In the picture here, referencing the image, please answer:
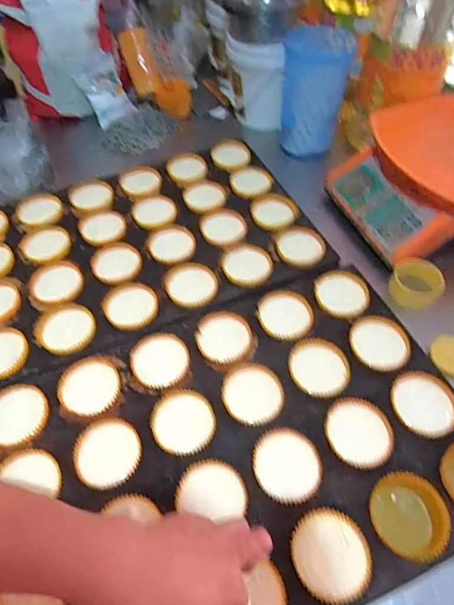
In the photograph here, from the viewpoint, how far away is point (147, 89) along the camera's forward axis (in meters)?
0.936

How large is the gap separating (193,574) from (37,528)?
11.3 cm

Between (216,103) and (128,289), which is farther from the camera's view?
(216,103)

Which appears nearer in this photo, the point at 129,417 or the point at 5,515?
the point at 5,515

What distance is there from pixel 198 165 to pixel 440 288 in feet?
1.614

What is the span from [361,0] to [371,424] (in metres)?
0.802

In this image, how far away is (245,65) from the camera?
82.6 centimetres

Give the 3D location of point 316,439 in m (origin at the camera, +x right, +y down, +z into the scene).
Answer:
(0.108, 0.166, 0.483)

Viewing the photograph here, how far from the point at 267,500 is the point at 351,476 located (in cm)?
10.1

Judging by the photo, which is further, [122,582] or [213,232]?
[213,232]

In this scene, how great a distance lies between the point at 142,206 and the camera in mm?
732

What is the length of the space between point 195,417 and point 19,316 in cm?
31.6

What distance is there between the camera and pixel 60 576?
26.4 centimetres

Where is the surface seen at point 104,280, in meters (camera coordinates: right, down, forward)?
(-0.195, -0.035, 0.637)

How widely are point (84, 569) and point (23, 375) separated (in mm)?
352

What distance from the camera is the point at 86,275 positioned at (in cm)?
64.6

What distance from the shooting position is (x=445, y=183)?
27.96 inches

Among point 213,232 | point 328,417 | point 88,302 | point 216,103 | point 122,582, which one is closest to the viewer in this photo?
point 122,582

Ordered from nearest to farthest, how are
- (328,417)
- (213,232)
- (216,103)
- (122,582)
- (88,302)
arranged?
(122,582), (328,417), (88,302), (213,232), (216,103)

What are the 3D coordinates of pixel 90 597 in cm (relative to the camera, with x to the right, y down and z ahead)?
(-8.8, 19.1, 25.9)

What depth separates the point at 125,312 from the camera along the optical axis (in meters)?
0.603

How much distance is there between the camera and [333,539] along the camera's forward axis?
413 millimetres

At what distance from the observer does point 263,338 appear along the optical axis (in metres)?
0.564
